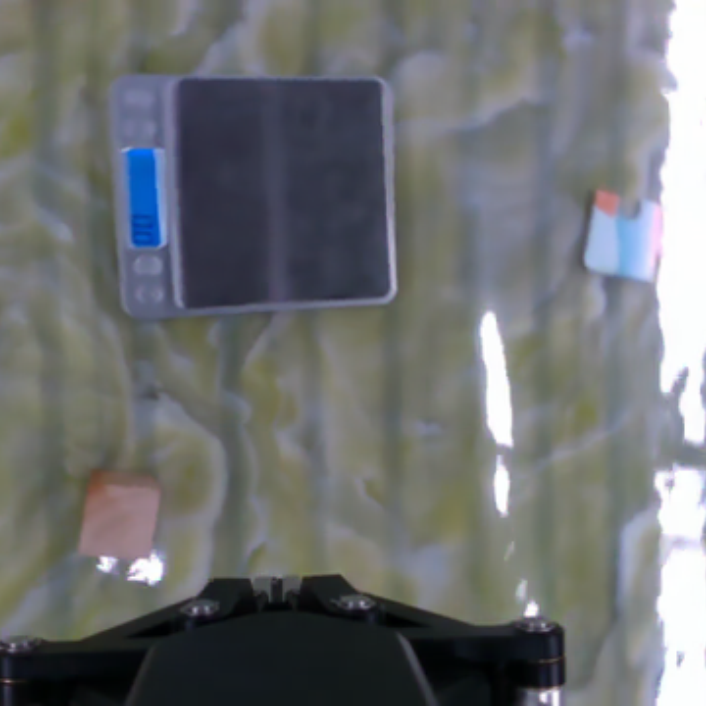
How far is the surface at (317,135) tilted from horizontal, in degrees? Approx. 0 deg
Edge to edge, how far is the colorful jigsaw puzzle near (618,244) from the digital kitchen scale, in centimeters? Approx. 10.7 centimetres
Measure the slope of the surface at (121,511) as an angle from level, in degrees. Approx. 3 deg
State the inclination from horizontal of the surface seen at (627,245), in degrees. Approx. 1 deg
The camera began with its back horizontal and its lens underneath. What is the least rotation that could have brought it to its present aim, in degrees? Approx. 17 deg
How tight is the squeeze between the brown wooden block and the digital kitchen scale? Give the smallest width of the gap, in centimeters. Approx. 6.9 centimetres
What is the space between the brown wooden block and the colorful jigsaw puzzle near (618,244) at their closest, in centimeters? Approx. 24.4 centimetres
